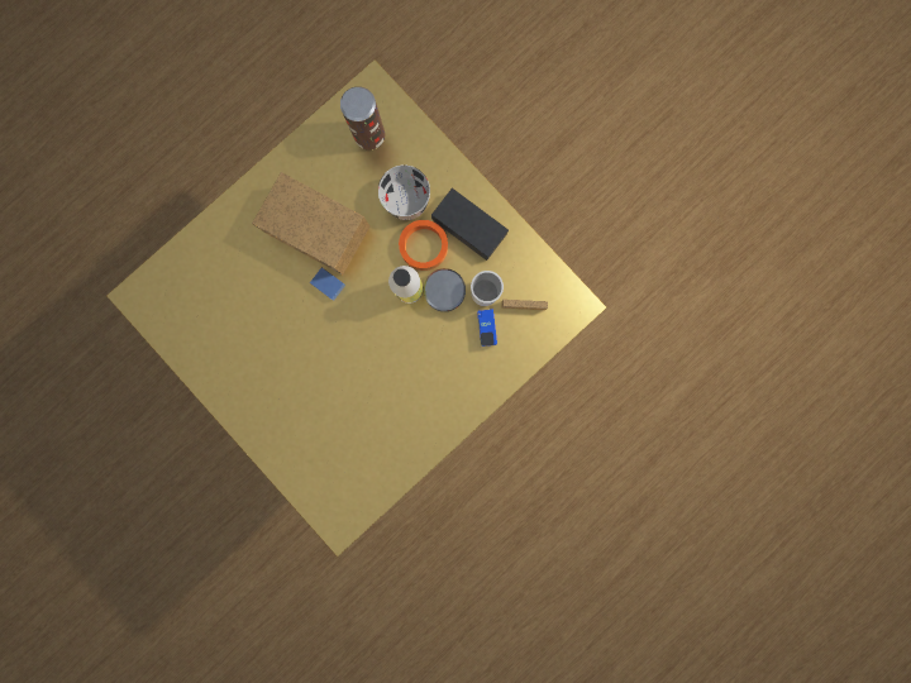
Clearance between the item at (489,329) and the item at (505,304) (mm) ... 20
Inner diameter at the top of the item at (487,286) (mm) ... 56
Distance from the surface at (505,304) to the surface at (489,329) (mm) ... 61
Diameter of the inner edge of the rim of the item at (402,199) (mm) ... 101
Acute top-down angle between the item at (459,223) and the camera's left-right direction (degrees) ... 37
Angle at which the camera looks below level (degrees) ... 87
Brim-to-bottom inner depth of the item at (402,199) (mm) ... 44
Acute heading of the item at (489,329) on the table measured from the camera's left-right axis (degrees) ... 83
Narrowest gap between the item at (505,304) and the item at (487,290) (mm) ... 10
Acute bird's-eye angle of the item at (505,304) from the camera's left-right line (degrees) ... 3
